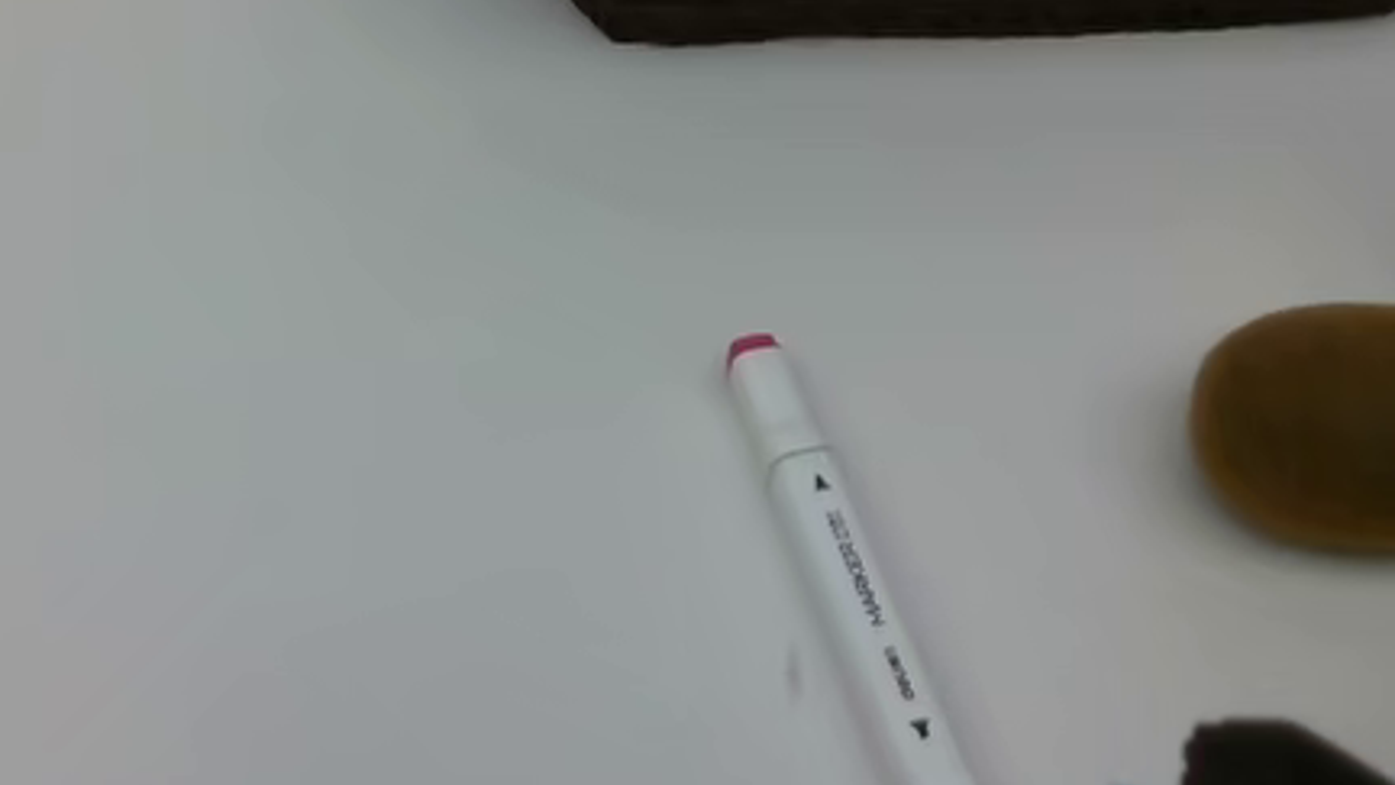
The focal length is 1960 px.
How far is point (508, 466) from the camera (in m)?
0.45
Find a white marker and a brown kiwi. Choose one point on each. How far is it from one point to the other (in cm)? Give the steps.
White marker: at (873, 647), depth: about 40.4 cm
Brown kiwi: at (1344, 428), depth: about 42.9 cm
Gap in the image plane: about 11.5 cm
Depth gap = 42.9 - 40.4 = 2.5 cm
Straight-line distance = sqrt(gap in the image plane^2 + depth gap^2) = sqrt(11.5^2 + 2.5^2) = 11.8 cm
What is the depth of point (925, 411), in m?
0.46
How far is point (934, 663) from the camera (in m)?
0.42
